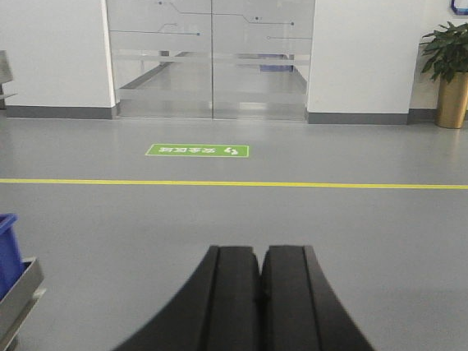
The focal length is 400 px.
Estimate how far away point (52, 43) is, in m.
3.727
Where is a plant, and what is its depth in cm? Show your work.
Location: (462, 48)
Edges: (462, 25), (463, 73)
Size in pixels = √((463 − 462)² + (73 − 25)²) = 48 px
Actual size ≈ 43.6 cm
Depth = focal length × actual size / size in pixels = 400 × 43.6 / 48 = 363.3 cm
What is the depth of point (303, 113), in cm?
400.0
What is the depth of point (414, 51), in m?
3.824
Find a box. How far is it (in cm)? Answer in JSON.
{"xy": [13, 264], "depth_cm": 102.0}
